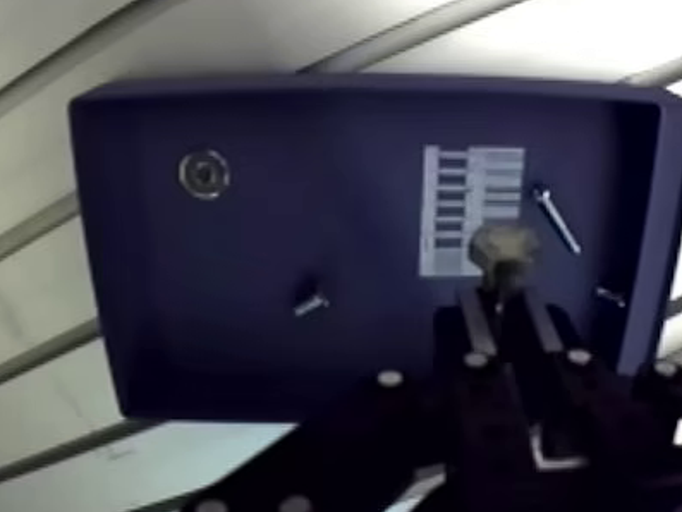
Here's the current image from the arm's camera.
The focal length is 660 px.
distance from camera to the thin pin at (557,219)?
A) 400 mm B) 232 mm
B
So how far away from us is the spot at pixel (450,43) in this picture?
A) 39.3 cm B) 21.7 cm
B
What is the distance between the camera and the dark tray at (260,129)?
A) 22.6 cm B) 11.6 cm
A
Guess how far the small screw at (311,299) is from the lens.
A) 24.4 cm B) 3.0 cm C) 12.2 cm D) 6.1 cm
A
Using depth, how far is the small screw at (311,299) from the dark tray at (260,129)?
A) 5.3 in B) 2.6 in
B
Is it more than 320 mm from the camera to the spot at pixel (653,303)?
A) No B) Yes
A
